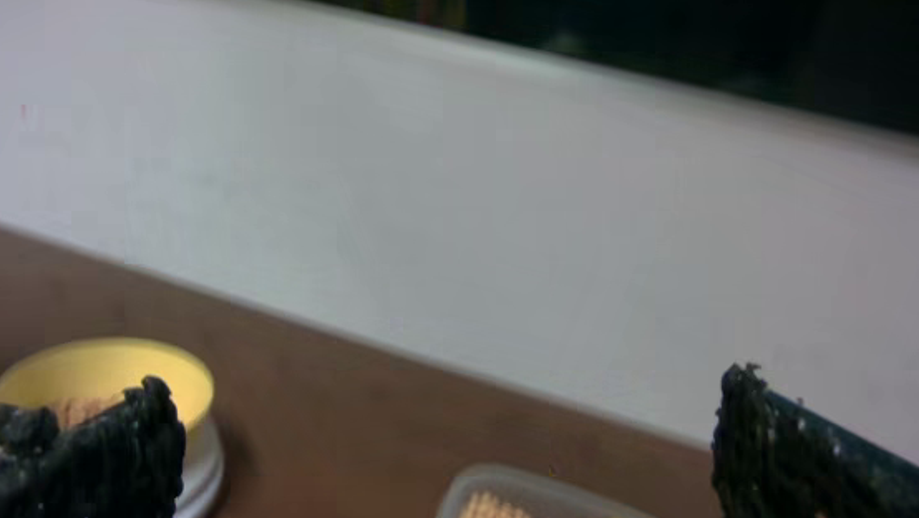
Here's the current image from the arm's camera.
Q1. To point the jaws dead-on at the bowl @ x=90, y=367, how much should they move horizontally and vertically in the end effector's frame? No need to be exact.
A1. left 24 centimeters, then down 16 centimeters

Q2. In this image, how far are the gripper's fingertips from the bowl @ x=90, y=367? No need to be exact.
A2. 36 centimeters

